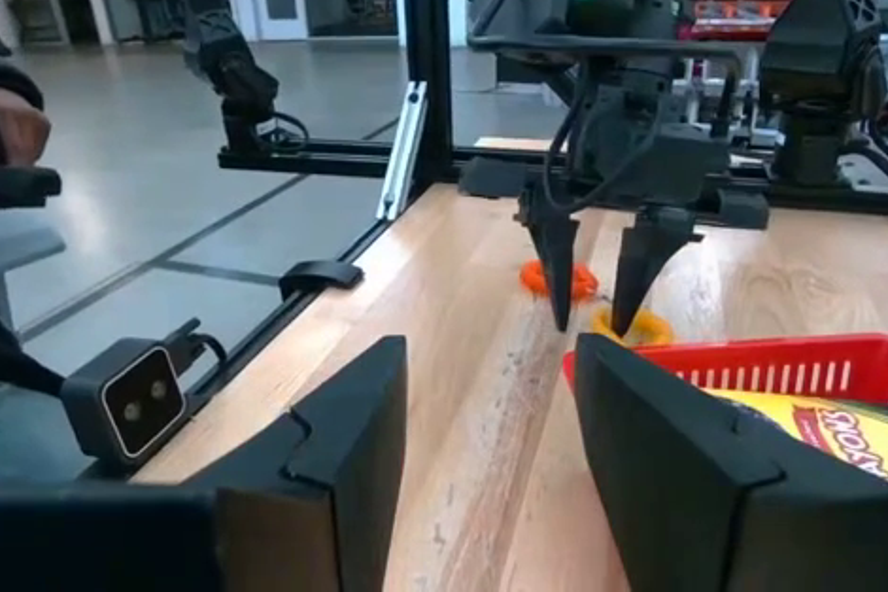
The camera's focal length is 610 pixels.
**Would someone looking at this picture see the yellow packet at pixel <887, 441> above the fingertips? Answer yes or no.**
No.

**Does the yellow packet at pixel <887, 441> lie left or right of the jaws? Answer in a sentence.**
The yellow packet at pixel <887, 441> is positioned to the gripper's right.

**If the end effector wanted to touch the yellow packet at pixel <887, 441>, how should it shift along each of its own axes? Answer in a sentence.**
Using the gripper's own axes, the move from the fingertips to the yellow packet at pixel <887, 441> is 163 millimetres to the right, 92 millimetres down and 95 millimetres forward.

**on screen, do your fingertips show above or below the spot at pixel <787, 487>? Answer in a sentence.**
In the 2D image, the fingertips are above the spot at pixel <787, 487>.

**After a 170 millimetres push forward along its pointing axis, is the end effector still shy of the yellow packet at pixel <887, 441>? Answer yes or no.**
no

